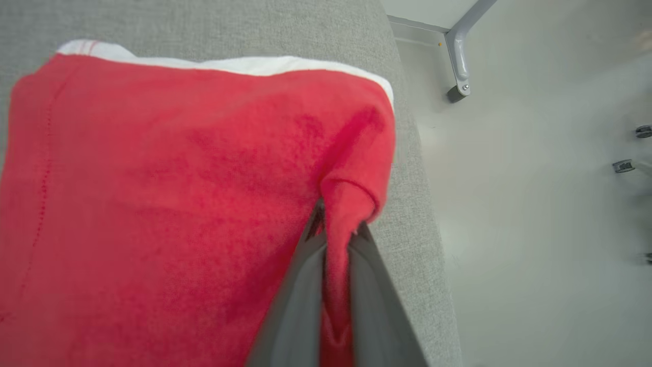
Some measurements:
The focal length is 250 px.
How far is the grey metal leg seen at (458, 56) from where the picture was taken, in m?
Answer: 0.696 m
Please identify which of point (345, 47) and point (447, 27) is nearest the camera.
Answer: Point (345, 47)
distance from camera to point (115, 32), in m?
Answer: 0.138 m
